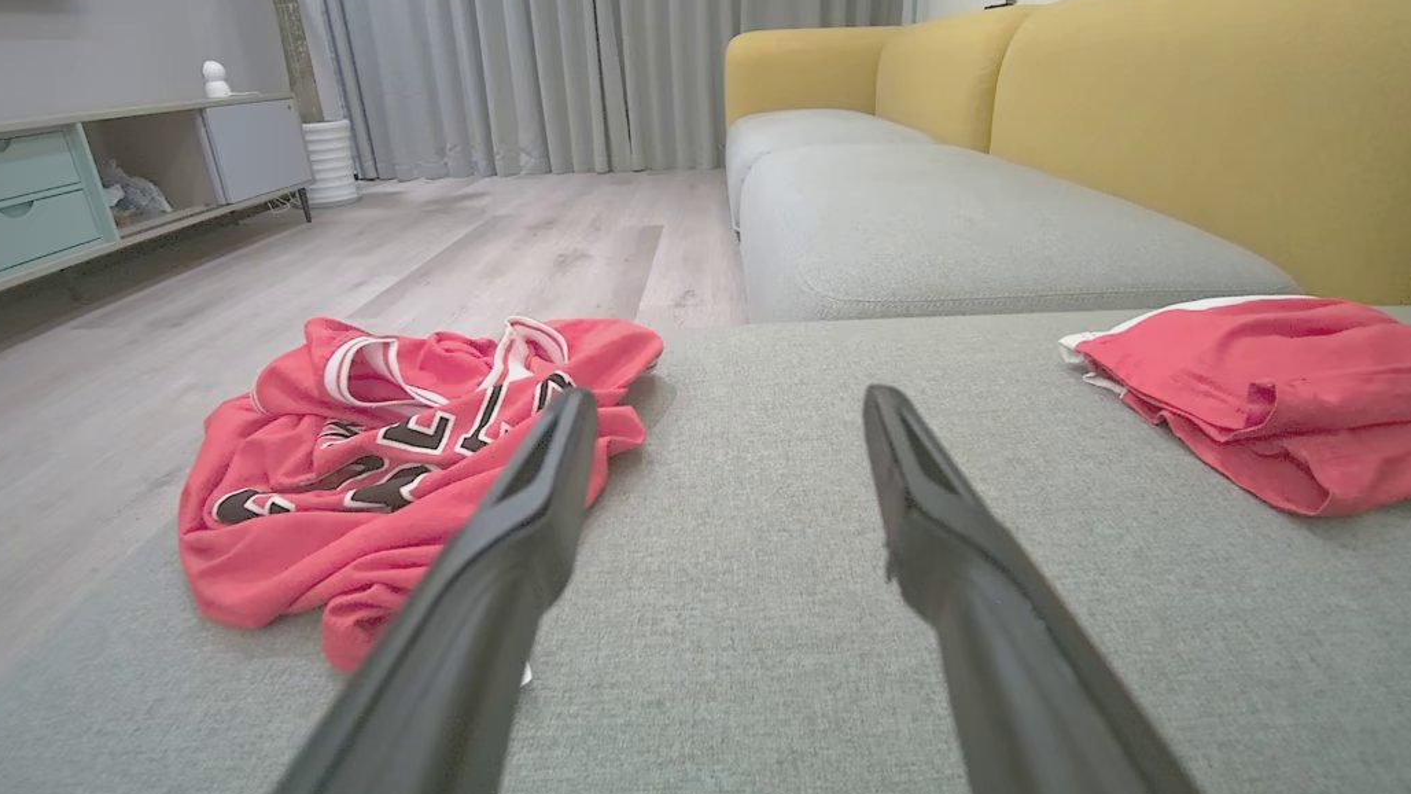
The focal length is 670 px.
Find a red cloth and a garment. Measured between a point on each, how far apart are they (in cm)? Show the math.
Red cloth: pixel (1354, 410), depth ≈ 26.1 cm
Garment: pixel (353, 458), depth ≈ 28.2 cm
Difference in the image plane ≈ 41.3 cm
Depth difference = 28.2 - 26.1 = 2.1 cm
Total distance = √(difference in the image plane² + depth difference²) = √(41.3² + 2.1²) = 41.4 cm
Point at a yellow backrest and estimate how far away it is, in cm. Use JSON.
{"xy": [1341, 105], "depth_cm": 69.5}
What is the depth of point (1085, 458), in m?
0.307
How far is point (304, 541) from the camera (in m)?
0.254
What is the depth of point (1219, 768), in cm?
18.4
